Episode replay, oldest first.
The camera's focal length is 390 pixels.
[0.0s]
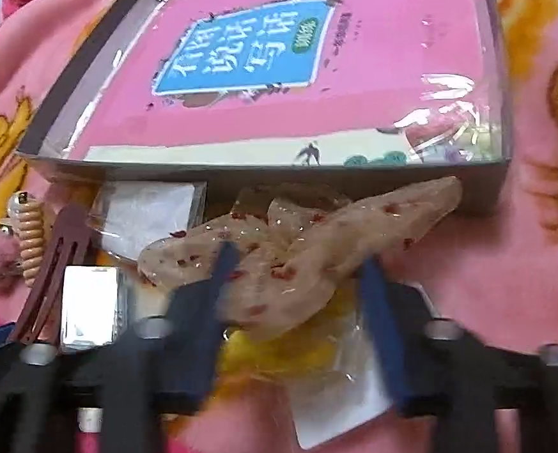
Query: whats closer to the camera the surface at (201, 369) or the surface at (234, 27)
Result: the surface at (201, 369)
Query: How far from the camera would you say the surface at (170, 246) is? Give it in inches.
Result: 5.2 inches
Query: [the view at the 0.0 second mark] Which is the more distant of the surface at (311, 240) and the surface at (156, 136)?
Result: the surface at (156, 136)
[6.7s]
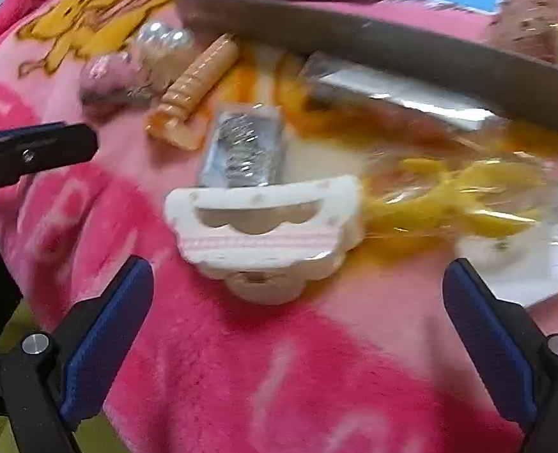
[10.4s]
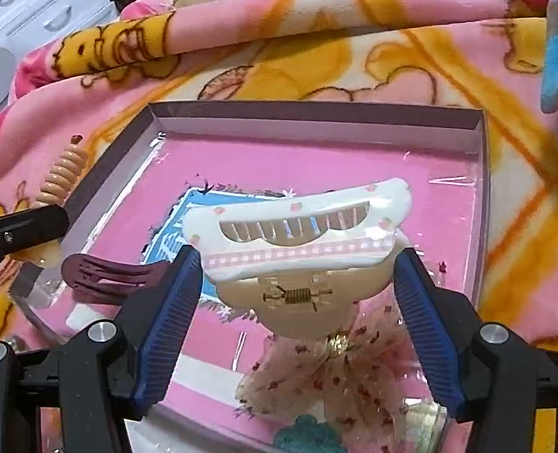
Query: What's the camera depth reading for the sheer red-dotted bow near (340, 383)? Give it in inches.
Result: 7.0 inches
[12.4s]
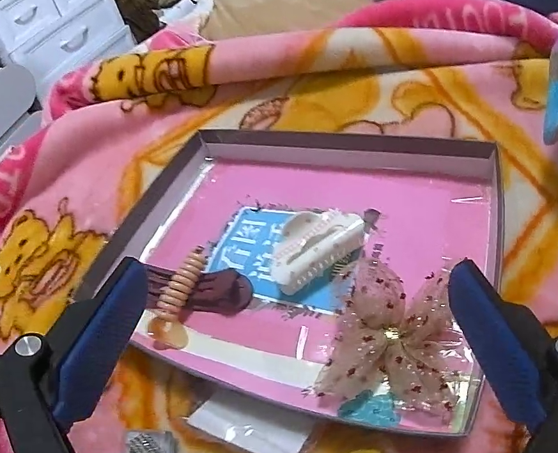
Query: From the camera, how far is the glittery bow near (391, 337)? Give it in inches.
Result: 8.8 inches
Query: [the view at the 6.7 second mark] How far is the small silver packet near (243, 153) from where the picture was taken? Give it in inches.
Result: 6.5 inches
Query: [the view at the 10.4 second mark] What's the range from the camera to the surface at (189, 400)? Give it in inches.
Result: 8.3 inches
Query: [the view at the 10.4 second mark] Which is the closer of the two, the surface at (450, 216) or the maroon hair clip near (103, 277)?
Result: the surface at (450, 216)
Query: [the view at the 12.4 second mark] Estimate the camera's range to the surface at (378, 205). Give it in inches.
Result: 12.7 inches
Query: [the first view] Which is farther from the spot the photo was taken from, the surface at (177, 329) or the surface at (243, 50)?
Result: the surface at (243, 50)
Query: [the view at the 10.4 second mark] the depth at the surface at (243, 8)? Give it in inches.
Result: 15.3 inches
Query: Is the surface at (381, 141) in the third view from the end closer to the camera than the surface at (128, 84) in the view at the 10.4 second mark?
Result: yes
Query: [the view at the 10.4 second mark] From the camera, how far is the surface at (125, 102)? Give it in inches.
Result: 17.9 inches
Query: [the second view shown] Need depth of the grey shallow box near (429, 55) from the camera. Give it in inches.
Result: 6.1 inches
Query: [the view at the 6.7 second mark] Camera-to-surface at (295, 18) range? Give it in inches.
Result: 7.1 inches
